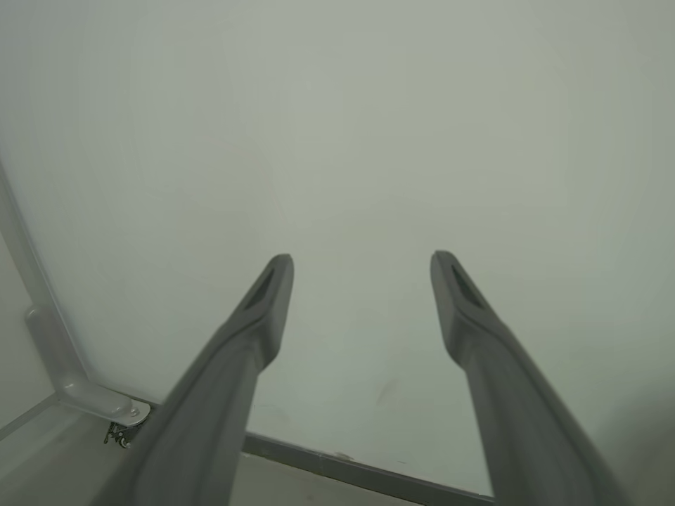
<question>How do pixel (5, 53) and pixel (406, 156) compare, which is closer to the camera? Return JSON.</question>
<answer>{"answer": "pixel (406, 156)"}</answer>
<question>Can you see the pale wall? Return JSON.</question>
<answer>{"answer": true}</answer>
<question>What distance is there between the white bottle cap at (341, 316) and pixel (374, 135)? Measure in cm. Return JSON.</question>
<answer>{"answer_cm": null}</answer>
